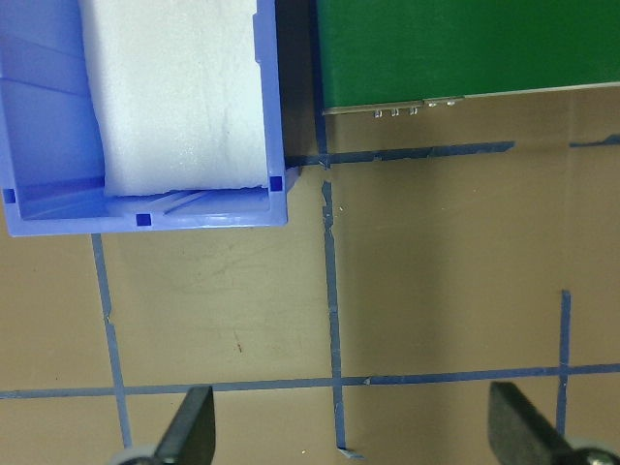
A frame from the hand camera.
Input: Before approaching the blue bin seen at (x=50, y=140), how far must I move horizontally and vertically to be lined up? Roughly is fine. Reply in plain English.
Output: Move 0.22 metres to the left and 0.11 metres up.
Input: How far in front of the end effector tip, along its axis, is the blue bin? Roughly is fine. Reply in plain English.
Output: Roughly 0.20 metres.
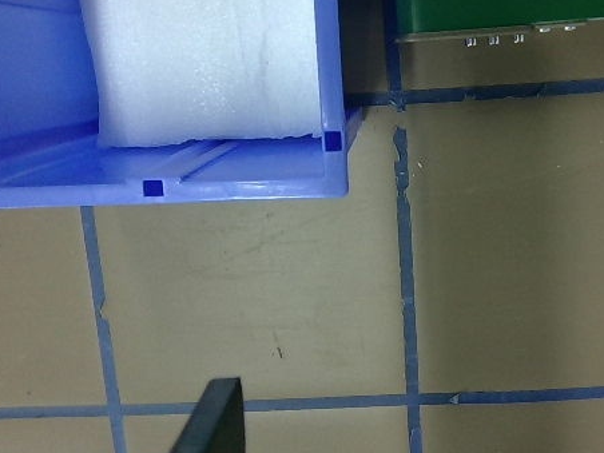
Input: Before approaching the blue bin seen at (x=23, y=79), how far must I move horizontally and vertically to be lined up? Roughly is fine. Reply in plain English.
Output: Move 0.22 metres to the left and 0.09 metres up.
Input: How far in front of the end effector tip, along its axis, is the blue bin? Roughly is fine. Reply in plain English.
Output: Roughly 0.21 metres.
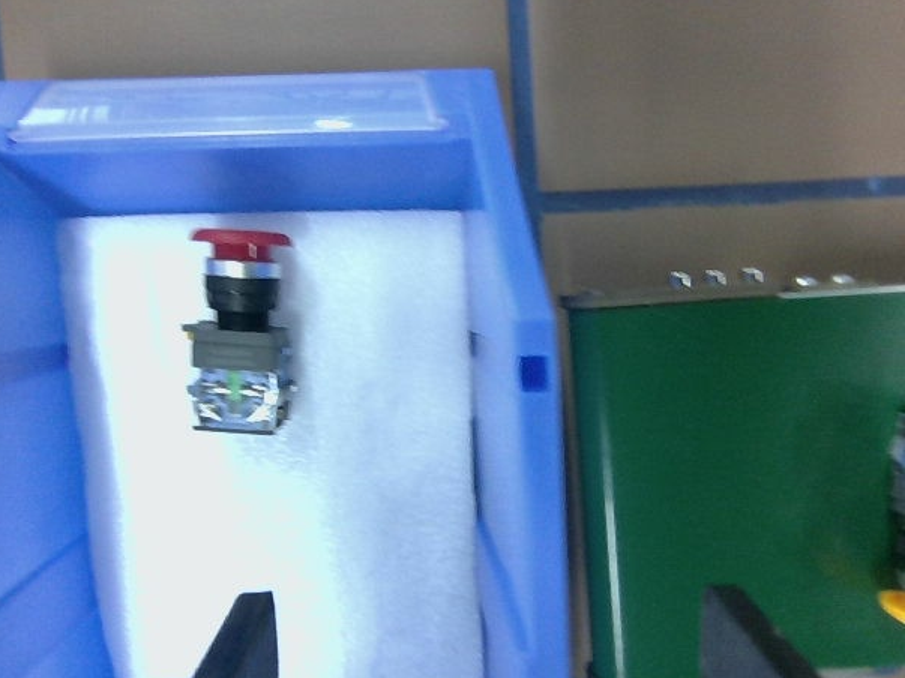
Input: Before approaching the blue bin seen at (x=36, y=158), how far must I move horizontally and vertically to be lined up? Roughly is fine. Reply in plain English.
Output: Move 0.16 metres to the left and 0.12 metres up.
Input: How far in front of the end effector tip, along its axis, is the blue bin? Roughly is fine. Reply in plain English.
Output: Roughly 0.11 metres.
